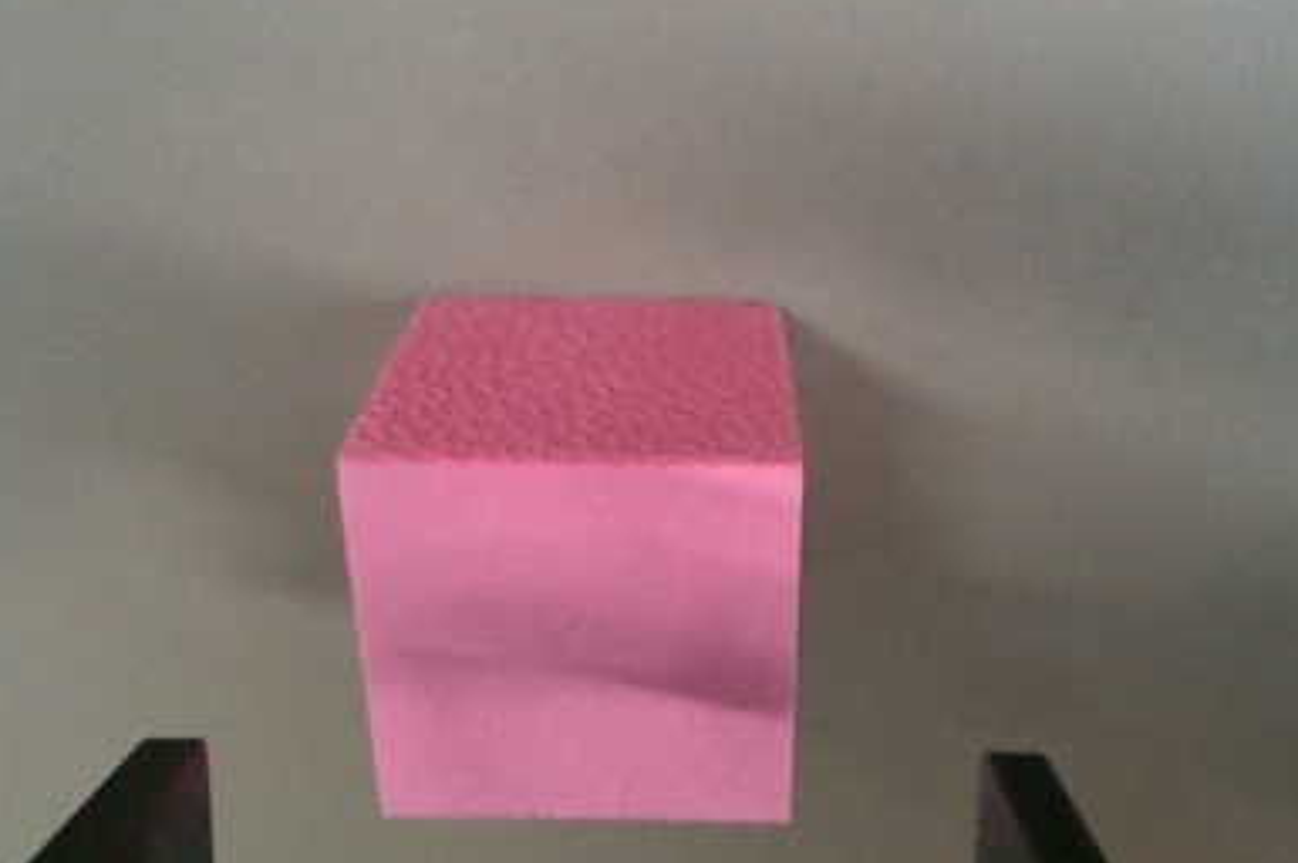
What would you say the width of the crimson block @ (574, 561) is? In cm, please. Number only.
6.0
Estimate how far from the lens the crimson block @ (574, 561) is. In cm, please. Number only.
17.2
